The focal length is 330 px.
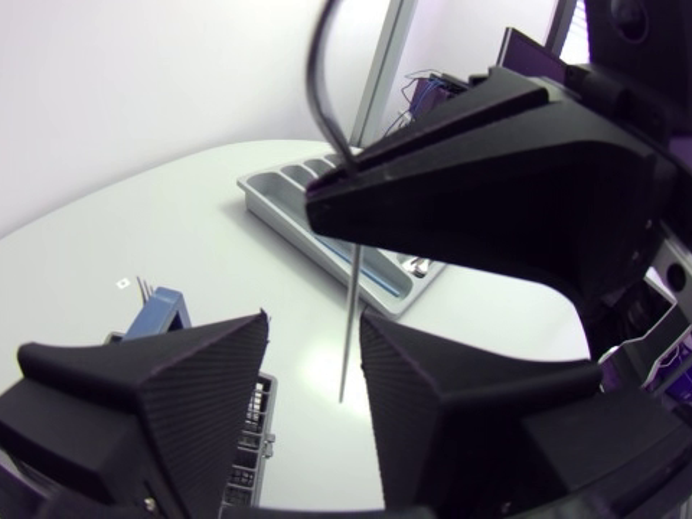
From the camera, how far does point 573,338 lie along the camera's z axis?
0.541m

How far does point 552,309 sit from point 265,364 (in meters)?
0.581

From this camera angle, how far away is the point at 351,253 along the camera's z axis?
0.555 metres

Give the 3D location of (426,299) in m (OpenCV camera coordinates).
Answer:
(0.132, 0.066, 0.525)

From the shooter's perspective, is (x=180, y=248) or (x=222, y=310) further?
(x=180, y=248)

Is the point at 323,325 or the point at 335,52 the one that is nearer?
the point at 323,325

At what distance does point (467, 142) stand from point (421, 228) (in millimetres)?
23

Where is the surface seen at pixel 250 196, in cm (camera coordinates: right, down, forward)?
(-16.7, -10.9, 54.6)

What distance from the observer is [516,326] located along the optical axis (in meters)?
0.529

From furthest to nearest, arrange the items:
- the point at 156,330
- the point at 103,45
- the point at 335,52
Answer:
the point at 335,52
the point at 103,45
the point at 156,330

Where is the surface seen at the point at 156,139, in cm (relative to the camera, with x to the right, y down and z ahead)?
(-41.3, -25.8, 59.1)

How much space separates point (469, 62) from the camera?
167.5cm

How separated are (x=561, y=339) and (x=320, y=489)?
518mm

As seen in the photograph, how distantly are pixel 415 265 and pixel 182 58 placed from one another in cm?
62.9

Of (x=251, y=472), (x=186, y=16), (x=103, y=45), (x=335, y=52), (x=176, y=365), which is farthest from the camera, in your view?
(x=335, y=52)

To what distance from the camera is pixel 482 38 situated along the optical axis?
61.05 inches

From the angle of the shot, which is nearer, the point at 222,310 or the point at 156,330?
the point at 156,330

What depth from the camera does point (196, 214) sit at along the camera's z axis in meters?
0.535

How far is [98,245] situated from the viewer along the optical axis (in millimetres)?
413

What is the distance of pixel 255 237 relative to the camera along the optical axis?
1.745 feet

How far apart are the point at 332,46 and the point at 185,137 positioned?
584mm

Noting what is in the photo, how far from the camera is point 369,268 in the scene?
1.751 ft

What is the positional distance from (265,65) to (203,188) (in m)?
0.402
